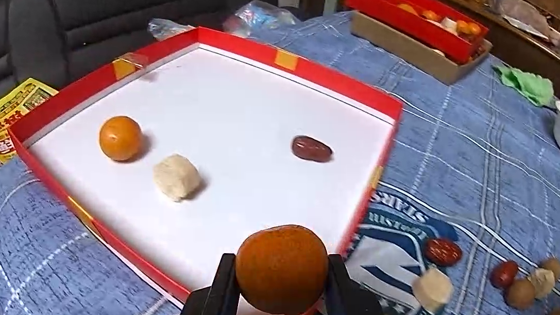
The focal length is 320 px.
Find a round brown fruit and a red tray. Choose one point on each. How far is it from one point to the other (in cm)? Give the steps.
Round brown fruit: at (280, 263), depth: about 10.1 cm
Red tray: at (437, 37), depth: about 41.8 cm
Difference across the image: about 36.3 cm
Depth difference = 41.8 - 10.1 = 31.7 cm
Distance = sqrt(difference across the image^2 + depth difference^2) = sqrt(36.3^2 + 31.7^2) = 48.2 cm
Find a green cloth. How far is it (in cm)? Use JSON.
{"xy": [531, 86], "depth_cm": 46.1}
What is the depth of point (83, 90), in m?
0.248
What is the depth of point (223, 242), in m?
0.191
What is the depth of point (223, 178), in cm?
22.6
